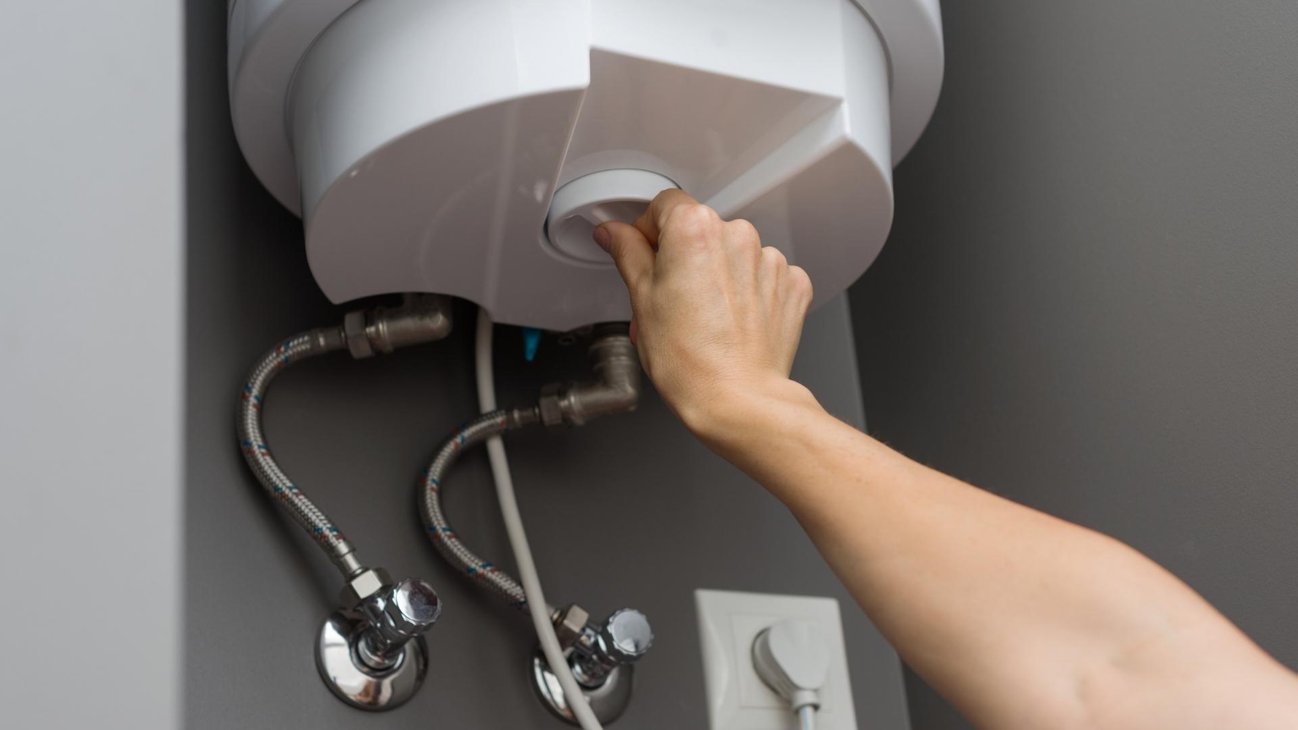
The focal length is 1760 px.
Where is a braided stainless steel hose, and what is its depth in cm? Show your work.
Location: (272, 465)
Edges: (276, 348), (344, 577)
Apparent span = √((344 − 276)² + (577 − 348)²) = 239 px
Real span ≈ 12.1 cm
Depth = focal length × real span ÷ apparent span = 1760 × 12.1 ÷ 239 = 89.1 cm
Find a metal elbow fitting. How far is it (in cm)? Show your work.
Location: (397, 325)
Edges: (347, 338), (449, 311)
Apparent span = √((449 − 347)² + (338 − 311)²) = 106 px
Real span ≈ 5.7 cm
Depth = focal length × real span ÷ apparent span = 1760 × 5.7 ÷ 106 = 94.6 cm
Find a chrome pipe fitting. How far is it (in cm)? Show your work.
Location: (378, 639)
Edges: (352, 706), (406, 578)
Apparent span = √((406 − 352)² + (706 − 578)²) = 139 px
Real span ≈ 7.1 cm
Depth = focal length × real span ÷ apparent span = 1760 × 7.1 ÷ 139 = 89.9 cm
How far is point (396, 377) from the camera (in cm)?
100.1
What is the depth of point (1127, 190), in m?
0.971
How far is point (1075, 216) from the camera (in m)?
1.006
